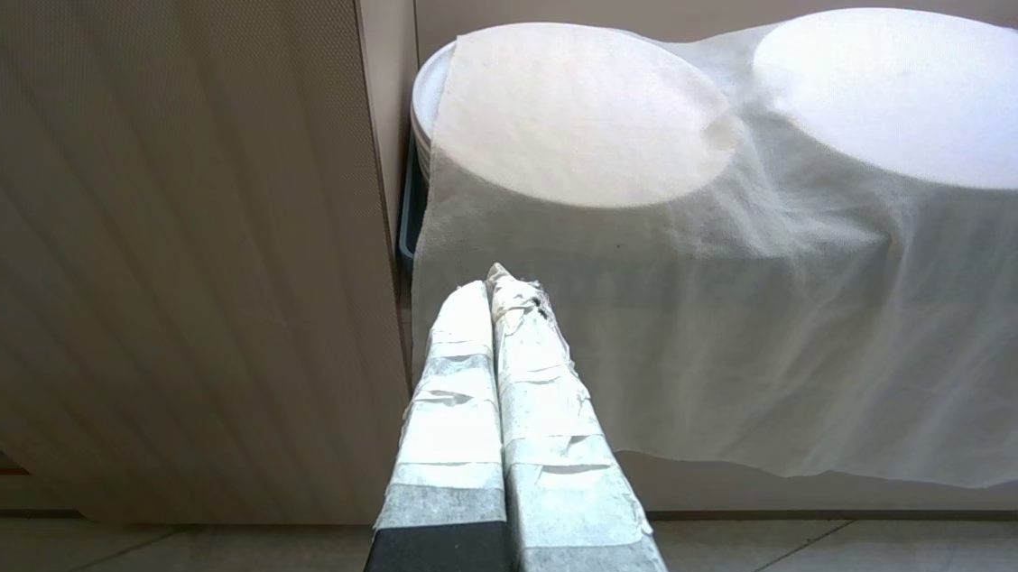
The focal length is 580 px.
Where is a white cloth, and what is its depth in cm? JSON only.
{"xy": [775, 273], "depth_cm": 37.3}
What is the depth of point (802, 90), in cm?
42.2
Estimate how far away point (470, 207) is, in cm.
36.7
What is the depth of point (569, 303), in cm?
39.3
